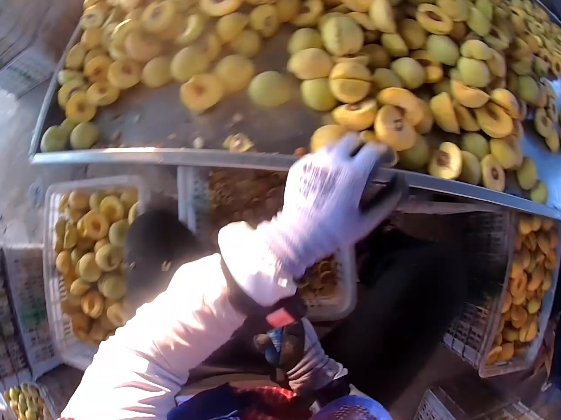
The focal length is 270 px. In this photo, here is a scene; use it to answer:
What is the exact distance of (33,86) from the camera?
2.797 feet

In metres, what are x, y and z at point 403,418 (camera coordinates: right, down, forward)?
(0.513, 0.776, 0.706)

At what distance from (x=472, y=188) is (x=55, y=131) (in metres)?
0.804

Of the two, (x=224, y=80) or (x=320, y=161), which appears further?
(x=224, y=80)

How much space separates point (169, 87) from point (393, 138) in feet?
1.287

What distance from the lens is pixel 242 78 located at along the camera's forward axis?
1.320ft

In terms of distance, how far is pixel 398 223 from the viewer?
2.409 ft

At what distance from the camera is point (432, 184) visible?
0.364 metres

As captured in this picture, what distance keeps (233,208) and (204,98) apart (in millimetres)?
334

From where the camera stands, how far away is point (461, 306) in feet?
2.223

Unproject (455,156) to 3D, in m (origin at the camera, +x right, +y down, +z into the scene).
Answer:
(0.281, -0.085, 0.353)

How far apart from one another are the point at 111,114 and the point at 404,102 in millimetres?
523

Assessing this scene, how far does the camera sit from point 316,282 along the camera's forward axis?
0.627 m

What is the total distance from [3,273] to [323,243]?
99.8 cm

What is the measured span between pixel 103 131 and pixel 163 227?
23.0 cm

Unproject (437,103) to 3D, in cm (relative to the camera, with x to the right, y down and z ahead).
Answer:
(27.2, -17.9, 37.0)

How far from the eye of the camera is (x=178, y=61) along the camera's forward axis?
0.393 meters

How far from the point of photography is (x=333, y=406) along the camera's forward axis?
23.6 cm

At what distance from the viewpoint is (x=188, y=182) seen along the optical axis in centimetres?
55.1
